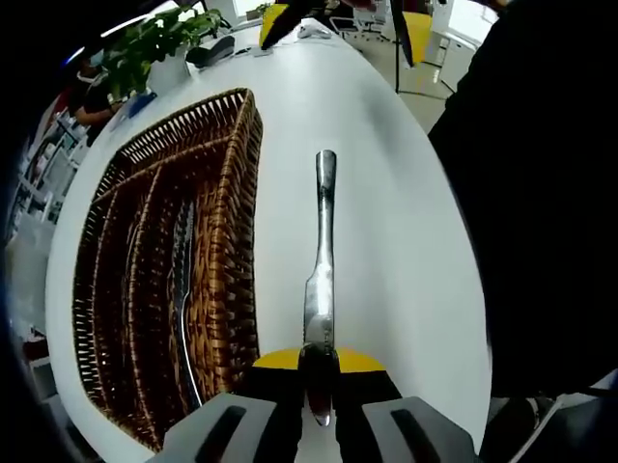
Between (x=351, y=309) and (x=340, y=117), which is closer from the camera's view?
(x=351, y=309)

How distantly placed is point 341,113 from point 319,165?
0.097 metres

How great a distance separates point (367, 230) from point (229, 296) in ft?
0.362

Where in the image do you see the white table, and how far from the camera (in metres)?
(386, 193), 0.167 metres

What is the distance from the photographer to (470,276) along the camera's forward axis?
14.1 centimetres

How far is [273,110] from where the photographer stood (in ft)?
0.703

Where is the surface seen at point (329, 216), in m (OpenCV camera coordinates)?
(0.007, -0.027, 0.159)

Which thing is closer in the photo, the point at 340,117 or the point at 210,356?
the point at 210,356

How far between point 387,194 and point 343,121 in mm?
111

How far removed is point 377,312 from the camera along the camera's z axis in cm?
13.7

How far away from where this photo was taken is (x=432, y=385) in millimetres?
115

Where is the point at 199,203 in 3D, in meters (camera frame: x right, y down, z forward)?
(-0.115, -0.045, 0.164)

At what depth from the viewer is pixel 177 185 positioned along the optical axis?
0.519 ft

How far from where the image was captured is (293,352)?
93 mm

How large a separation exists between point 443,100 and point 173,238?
7.695 feet

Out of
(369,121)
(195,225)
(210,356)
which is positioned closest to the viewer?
(210,356)

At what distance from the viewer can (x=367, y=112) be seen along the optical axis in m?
0.206

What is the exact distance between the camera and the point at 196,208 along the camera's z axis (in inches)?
6.40
